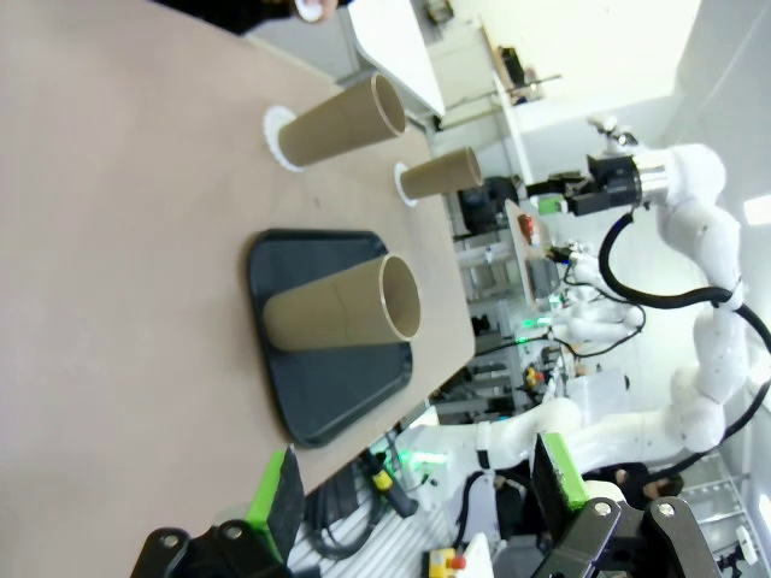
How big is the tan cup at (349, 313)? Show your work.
Actual span ≈ 16.8 cm
Edges: (270, 340), (417, 291)
Apparent span = √((417 − 270)² + (340 − 291)²) = 155 px
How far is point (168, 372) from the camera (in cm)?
35.2
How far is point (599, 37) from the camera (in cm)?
385.3
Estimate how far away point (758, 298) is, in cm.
268.0
